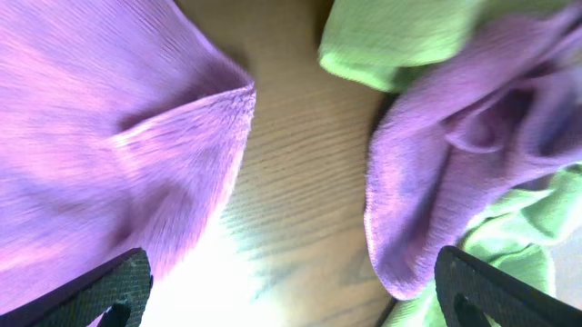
> How far am I from the green cloth at x=532, y=218, measured at the fingertips?
(a) 51.0 centimeters
(b) 24.4 centimeters
(c) 35.3 centimeters
(b) 24.4 centimeters
